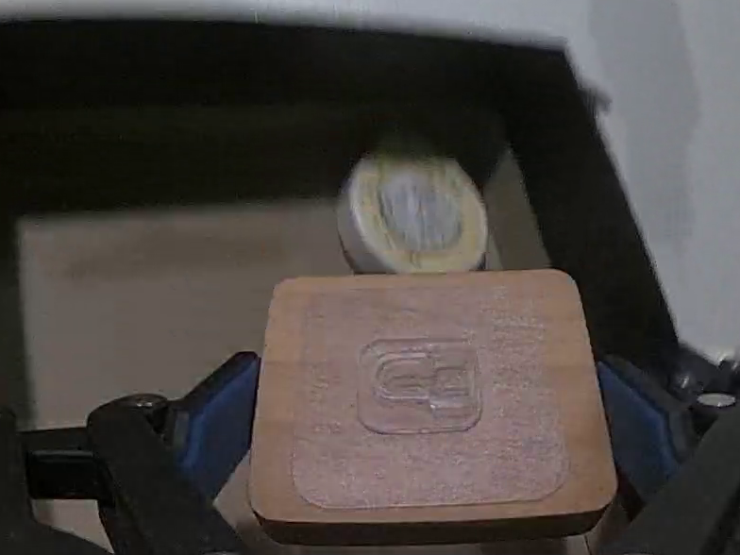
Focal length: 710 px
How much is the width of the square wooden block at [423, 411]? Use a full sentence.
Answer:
In reality, the square wooden block at [423, 411] is 6.4 centimetres wide.
